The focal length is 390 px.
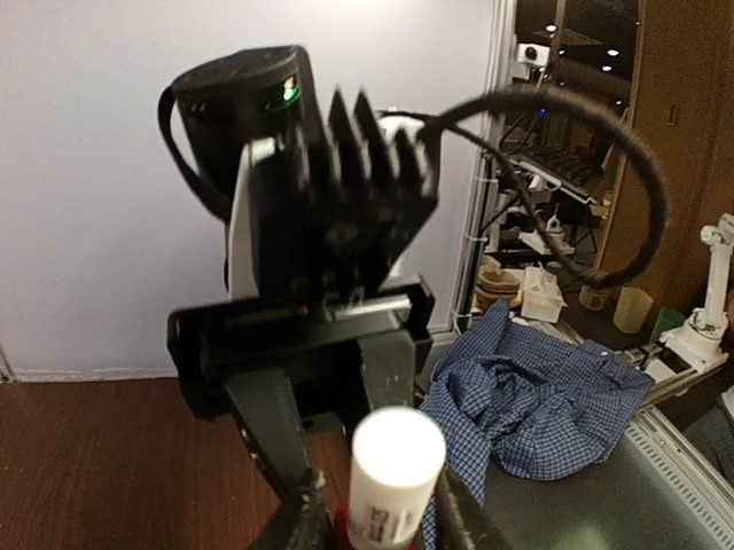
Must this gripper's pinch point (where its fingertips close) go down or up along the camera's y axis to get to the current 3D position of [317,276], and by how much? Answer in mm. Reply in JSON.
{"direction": "up", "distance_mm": 55}

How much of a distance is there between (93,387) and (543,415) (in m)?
0.77

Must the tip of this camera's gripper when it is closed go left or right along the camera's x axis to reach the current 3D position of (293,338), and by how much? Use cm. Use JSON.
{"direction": "left", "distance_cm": 2.9}

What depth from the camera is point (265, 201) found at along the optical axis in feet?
0.20

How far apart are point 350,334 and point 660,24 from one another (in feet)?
9.47

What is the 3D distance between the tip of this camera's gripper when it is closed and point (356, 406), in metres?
0.04

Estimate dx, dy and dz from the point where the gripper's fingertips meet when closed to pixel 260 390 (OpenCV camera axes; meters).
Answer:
(-0.037, -0.021, 0.020)

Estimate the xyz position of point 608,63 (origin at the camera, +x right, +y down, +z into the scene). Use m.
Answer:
(2.303, -2.227, 2.944)

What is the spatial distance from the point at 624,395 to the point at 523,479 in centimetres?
28.0

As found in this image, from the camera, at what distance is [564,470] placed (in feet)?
1.52

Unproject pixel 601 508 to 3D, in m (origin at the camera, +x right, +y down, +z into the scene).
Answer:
(0.319, 0.315, 0.425)

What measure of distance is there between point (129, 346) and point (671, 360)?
1.17 m

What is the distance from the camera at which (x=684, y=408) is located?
60.7 cm

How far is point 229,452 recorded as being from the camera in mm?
502

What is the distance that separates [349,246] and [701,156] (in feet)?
9.22

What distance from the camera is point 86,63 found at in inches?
15.97

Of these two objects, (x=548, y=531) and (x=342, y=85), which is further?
(x=342, y=85)

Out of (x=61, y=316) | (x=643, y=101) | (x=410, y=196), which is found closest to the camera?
(x=410, y=196)

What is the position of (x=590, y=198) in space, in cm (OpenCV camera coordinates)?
(34.2, -14.2, 54.9)

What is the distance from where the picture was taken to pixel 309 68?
15.2cm

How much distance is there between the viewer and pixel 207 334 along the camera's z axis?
0.395 feet

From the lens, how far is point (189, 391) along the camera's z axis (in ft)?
0.41

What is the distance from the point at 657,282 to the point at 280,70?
9.015 ft

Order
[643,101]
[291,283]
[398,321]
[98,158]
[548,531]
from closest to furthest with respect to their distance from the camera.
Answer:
[291,283] → [398,321] → [548,531] → [98,158] → [643,101]

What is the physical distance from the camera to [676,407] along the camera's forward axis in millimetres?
602

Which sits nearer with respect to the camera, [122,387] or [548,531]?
[548,531]

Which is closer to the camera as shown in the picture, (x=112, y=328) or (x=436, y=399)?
(x=436, y=399)
